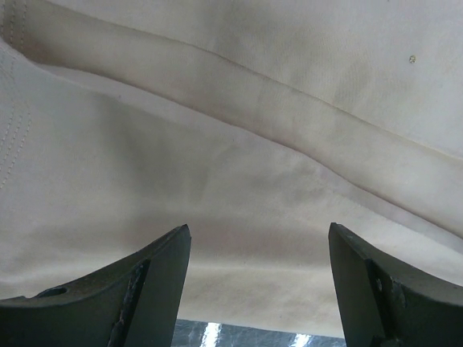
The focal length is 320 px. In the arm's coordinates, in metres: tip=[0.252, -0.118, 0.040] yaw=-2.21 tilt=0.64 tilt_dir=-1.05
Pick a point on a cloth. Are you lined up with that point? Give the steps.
Cloth: at (261, 122)
Where the gripper would land if lowered vertically: (243, 212)
Gap right in the picture ≈ 0.010 m
Gap up in the picture ≈ 0.049 m
Picture right, in the arm's axes = (cos(yaw), sin(yaw)) = (cos(-2.21), sin(-2.21)) = (-0.597, -0.803)
Picture up, in the arm's axes = (-sin(yaw), cos(yaw)) = (0.803, -0.597)
Move = gap right × picture right + gap up × picture up = 0.010 × (-0.597, -0.803) + 0.049 × (0.803, -0.597) = (0.033, -0.037) m
New position = tip + move = (0.252, -0.118) + (0.033, -0.037) = (0.285, -0.155) m
Length of the move = √(0.033² + (-0.037)²) = 0.050 m
Lined up (within 0.02 m)? 0.050 ≥ 0.02, so no
